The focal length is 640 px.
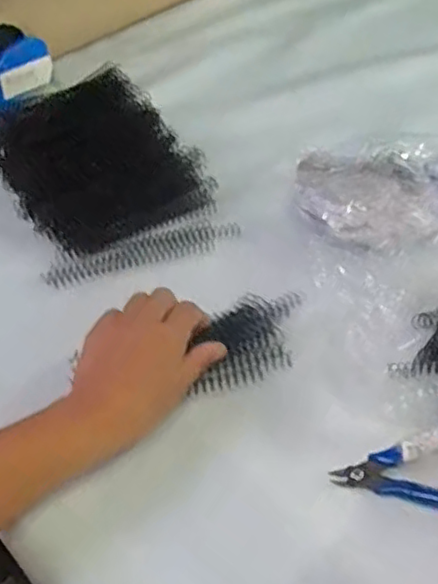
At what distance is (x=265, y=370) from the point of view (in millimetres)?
500

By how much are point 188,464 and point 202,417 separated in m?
0.039

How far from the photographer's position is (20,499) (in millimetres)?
385

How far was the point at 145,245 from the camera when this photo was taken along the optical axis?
605 millimetres

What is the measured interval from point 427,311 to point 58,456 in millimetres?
312

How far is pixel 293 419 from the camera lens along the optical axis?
0.471 m

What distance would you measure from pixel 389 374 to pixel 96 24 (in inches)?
25.48

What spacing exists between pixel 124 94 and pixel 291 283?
29.3cm

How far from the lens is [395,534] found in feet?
1.355

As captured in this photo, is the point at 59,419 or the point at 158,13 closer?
the point at 59,419

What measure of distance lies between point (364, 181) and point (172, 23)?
0.501 metres

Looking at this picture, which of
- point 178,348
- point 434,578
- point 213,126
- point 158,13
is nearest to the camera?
point 434,578

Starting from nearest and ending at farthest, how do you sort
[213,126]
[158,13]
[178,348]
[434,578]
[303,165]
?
1. [434,578]
2. [178,348]
3. [303,165]
4. [213,126]
5. [158,13]

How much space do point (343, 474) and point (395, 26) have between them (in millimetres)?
740

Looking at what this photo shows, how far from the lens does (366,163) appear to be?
598 mm

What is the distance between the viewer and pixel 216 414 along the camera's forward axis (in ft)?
1.552

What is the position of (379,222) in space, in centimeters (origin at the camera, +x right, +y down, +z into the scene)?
(13.8, -6.0, 55.3)

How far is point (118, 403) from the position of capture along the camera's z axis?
42.1cm

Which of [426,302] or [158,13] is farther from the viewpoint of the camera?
[158,13]

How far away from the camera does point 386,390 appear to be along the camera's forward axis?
1.573 feet

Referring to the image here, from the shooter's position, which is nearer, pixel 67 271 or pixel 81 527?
pixel 81 527

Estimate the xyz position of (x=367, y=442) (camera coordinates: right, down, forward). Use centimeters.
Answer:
(10.5, 10.7, 45.4)

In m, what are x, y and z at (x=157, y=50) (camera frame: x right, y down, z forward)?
(-0.085, -0.332, 0.877)
